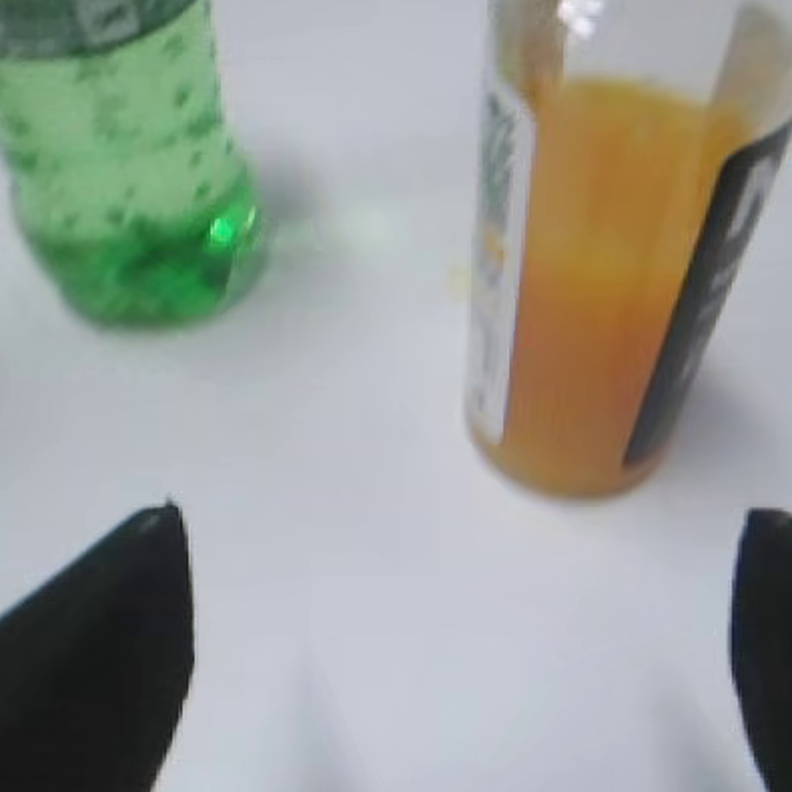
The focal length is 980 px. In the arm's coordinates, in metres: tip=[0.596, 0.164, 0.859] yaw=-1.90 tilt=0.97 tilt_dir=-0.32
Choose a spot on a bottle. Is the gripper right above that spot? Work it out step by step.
Bottle: at (654, 5)
Going straight down, the gripper lands at: (460, 762)
Gap right in the image ~ 0.027 m
Gap up in the image ~ 0.075 m
Image right, in the arm's axes = (cos(yaw), sin(yaw)) = (cos(-1.90), sin(-1.90)) = (-0.323, -0.946)
Image up, in the arm's axes = (-sin(yaw), cos(yaw)) = (0.946, -0.323)
Move = gap right * image right + gap up * image up = 0.027 * (-0.323, -0.946) + 0.075 * (0.946, -0.323) = (0.062, -0.050) m
Goal = tip + move = (0.596, 0.164) + (0.062, -0.050) = (0.658, 0.114) m
Length of the move = sqrt(0.062**2 + (-0.050)**2) = 0.080 m
Lined up (within 0.02 m)? 0.080 >= 0.02, so no
